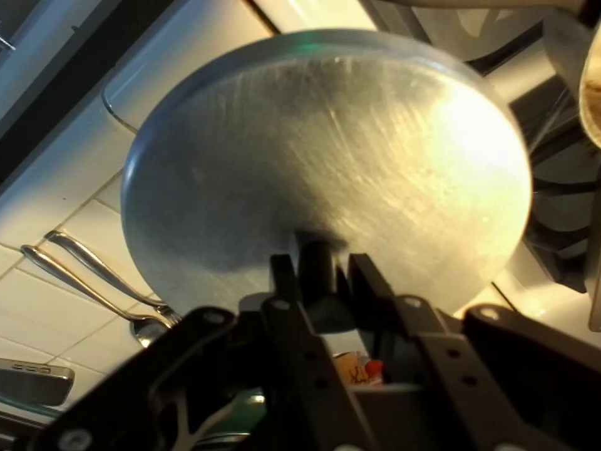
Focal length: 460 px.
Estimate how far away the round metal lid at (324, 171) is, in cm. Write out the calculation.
Real span ≈ 13.4 cm
Endpoints: (124, 172), (528, 170)
Apparent span = √((528 − 124)² + (172 − 170)²) = 404 px
Distance from the camera = focal length × real span / apparent span = 460 × 13.4 / 404 = 15.3 cm
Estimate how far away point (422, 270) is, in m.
0.177
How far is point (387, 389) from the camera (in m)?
0.097
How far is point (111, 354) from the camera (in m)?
0.510
